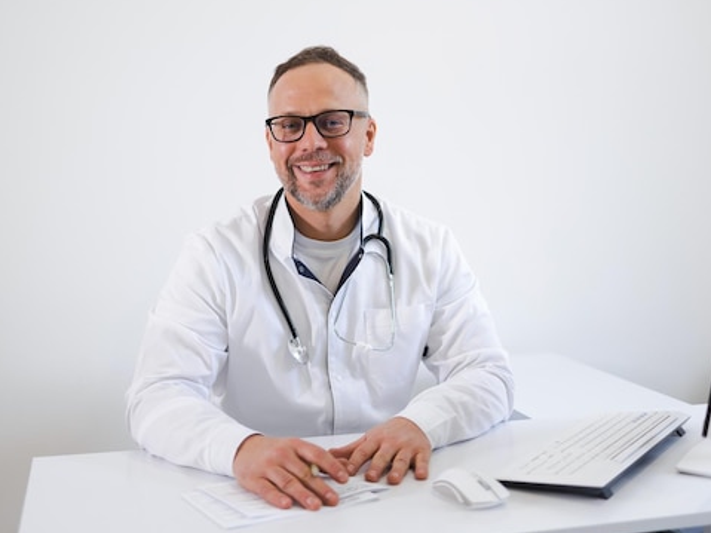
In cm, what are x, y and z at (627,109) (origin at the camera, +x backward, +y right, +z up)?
(-298, 93, 54)

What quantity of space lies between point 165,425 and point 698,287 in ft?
7.50

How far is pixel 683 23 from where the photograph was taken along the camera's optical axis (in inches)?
119

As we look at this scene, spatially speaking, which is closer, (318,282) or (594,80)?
(318,282)

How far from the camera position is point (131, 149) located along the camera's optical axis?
2464 millimetres

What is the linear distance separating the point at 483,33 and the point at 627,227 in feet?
2.78

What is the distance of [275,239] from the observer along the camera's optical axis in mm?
1889

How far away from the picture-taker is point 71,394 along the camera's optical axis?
8.08ft

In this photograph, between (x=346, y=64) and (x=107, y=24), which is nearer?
(x=346, y=64)

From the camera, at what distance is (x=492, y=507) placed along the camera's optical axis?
120 centimetres

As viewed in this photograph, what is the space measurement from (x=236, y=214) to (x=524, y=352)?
135 cm

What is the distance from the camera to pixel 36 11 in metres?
2.36

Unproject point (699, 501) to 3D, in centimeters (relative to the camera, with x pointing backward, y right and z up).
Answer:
(-123, 48, -33)

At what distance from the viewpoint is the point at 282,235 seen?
6.20ft

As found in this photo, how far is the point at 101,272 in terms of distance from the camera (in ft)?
8.10

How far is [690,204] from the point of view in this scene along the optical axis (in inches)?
122

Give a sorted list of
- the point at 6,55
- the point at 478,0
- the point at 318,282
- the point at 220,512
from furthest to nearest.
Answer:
the point at 478,0 > the point at 6,55 > the point at 318,282 > the point at 220,512

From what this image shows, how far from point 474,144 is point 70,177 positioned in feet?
4.14

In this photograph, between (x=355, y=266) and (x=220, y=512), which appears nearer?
(x=220, y=512)

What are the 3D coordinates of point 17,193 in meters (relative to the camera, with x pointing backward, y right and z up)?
(-2.38, -0.94, 0.20)

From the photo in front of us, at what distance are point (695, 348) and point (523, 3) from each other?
1379 millimetres

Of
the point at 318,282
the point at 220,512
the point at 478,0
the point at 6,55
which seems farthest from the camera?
the point at 478,0

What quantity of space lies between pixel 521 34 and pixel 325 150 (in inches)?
47.8
